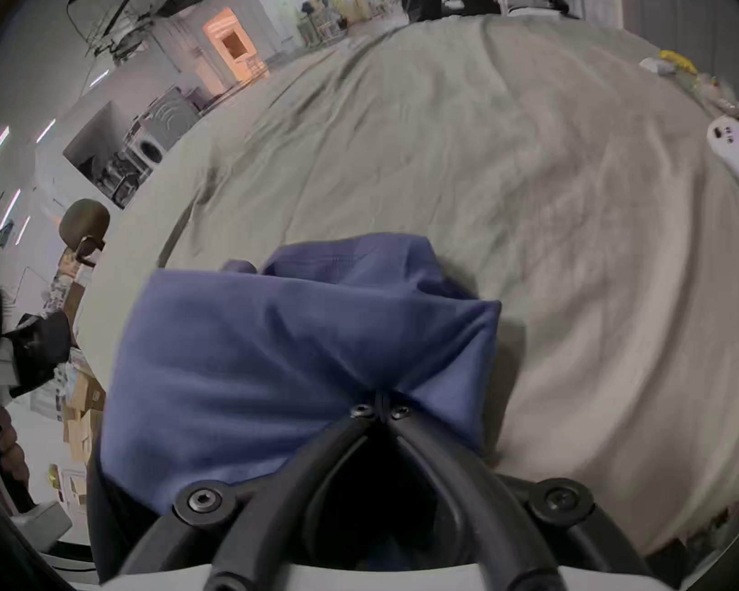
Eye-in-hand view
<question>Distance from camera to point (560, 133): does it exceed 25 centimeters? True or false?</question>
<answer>False.</answer>
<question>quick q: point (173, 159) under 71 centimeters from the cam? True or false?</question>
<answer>True.</answer>
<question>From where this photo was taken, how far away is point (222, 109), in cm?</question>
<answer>Point (222, 109) sits about 42.7 centimeters away.</answer>
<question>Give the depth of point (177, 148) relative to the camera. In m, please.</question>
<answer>Depth: 0.443 meters.</answer>
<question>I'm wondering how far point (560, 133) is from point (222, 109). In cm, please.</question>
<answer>Somewhere around 64.2 centimeters.</answer>
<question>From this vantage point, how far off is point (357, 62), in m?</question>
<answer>Maybe 0.280 meters.</answer>
